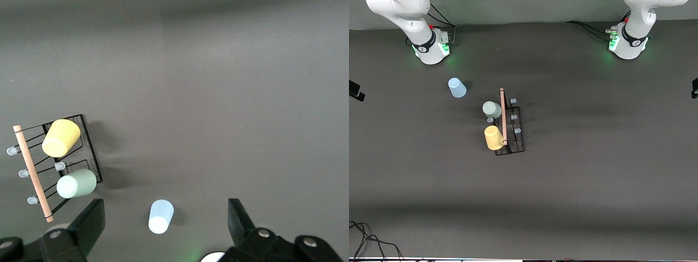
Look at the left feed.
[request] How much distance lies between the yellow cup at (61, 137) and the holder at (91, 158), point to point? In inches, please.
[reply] About 6.9 inches
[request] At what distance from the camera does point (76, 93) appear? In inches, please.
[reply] About 25.0 inches
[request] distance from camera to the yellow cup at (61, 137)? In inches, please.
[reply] About 20.3 inches
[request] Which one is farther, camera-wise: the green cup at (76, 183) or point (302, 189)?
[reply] Point (302, 189)
